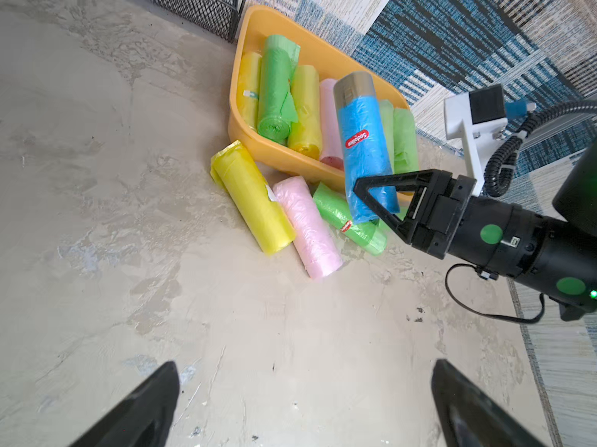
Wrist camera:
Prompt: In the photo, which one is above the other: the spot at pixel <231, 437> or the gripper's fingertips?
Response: The gripper's fingertips appear above the spot at pixel <231, 437> in the photo.

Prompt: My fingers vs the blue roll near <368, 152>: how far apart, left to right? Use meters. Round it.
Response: Estimate: 0.07 m right.

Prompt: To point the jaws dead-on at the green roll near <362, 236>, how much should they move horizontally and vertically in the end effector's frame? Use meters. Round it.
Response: It's 0.09 m right and 0.11 m down.

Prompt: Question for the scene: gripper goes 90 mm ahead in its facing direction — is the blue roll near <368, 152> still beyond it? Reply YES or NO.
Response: YES

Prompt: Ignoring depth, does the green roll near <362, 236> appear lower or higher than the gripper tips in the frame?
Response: In the frame, the green roll near <362, 236> appears higher than the gripper tips.

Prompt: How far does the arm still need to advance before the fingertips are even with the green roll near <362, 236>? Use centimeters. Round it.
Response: The green roll near <362, 236>: 29 cm.

